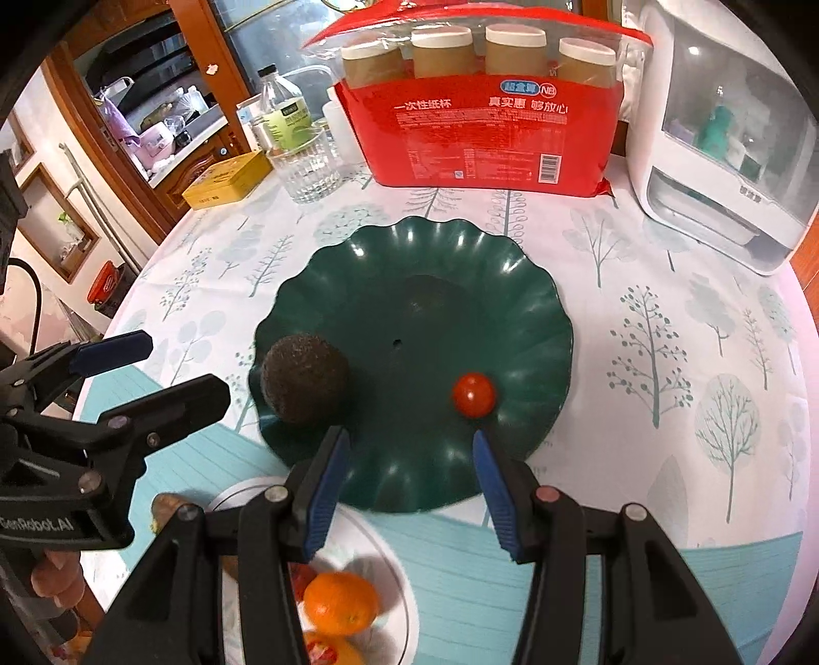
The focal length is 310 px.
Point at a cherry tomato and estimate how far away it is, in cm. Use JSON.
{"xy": [473, 391], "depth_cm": 18.6}
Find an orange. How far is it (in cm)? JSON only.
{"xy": [339, 601], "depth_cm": 12.9}
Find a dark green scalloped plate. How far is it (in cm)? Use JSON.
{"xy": [422, 303], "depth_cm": 24.8}
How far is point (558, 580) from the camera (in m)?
0.046
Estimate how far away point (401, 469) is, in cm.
18.8
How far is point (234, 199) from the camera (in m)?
0.432
